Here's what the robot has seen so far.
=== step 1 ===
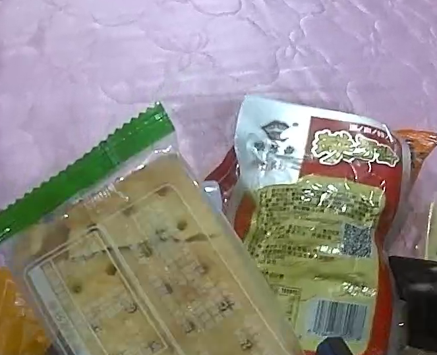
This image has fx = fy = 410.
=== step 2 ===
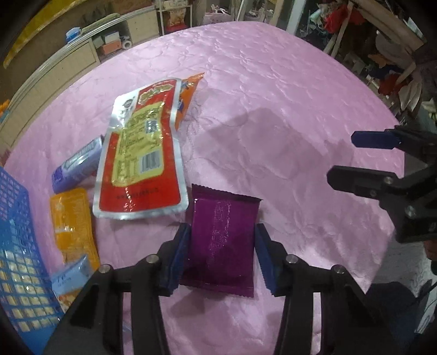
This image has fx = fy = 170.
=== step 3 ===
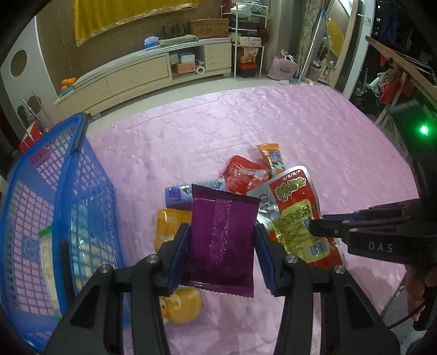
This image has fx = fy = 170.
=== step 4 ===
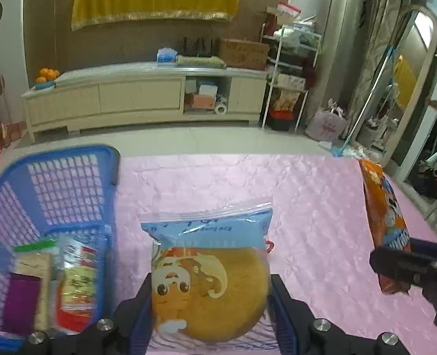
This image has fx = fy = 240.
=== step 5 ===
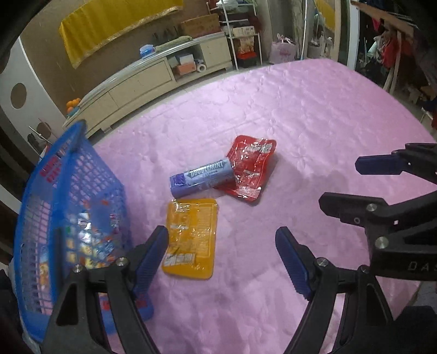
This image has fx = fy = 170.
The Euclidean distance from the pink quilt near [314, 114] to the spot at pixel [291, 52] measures 156.3 centimetres.
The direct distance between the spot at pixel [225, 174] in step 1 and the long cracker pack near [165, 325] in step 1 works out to 9.1 centimetres.
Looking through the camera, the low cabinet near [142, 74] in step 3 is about 104.2 centimetres away.
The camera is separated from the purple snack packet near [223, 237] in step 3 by 10.6 centimetres.
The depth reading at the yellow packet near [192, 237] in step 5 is 16.0 centimetres.
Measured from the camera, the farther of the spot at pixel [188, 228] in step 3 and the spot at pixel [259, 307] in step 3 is the spot at pixel [259, 307] in step 3.
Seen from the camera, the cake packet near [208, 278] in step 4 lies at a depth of 8.4 centimetres.
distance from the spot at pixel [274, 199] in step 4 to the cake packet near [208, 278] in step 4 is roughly 36.7 centimetres
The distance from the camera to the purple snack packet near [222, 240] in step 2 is 10.4 centimetres.
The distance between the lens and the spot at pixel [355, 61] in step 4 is 152.2 centimetres.
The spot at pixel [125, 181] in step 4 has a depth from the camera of 42.6 centimetres.
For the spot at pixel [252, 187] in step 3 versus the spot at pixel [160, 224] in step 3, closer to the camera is the spot at pixel [160, 224] in step 3.
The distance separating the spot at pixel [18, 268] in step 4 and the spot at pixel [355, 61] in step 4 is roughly 214.4 centimetres.
